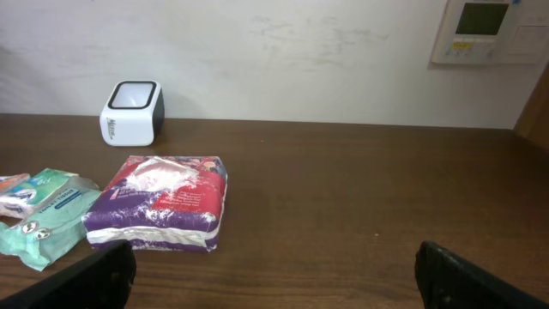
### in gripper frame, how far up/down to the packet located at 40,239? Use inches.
4.5 inches down

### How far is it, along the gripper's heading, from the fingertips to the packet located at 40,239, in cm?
Around 13.4 centimetres

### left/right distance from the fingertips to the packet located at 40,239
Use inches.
8.8 inches left

